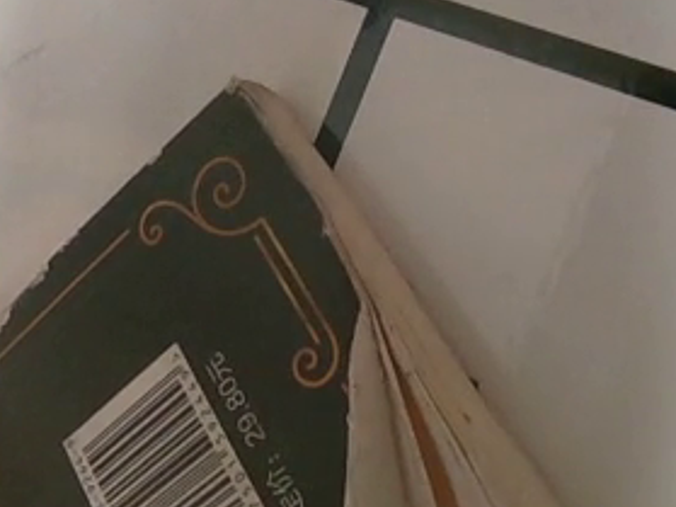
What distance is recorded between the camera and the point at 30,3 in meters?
0.15

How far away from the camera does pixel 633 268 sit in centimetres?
10.5

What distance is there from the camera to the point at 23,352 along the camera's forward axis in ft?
0.43

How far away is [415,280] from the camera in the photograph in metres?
0.12

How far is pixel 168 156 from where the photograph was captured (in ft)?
0.41

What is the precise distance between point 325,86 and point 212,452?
48mm

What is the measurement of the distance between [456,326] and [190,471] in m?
0.04

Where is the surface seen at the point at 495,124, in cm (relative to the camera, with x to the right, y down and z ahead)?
(1.8, -1.5, 11.3)

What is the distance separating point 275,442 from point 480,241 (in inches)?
1.33

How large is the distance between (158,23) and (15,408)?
5.8cm

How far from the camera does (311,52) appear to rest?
4.93 inches

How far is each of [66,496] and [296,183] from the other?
52 mm

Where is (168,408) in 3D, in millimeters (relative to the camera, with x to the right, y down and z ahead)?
(-21, 19, 119)

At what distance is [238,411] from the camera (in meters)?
0.11

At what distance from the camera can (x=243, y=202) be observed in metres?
0.12

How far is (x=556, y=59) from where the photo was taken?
0.363 feet

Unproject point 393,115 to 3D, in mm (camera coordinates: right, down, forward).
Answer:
(7, -17, 119)

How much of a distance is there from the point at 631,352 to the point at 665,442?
10mm
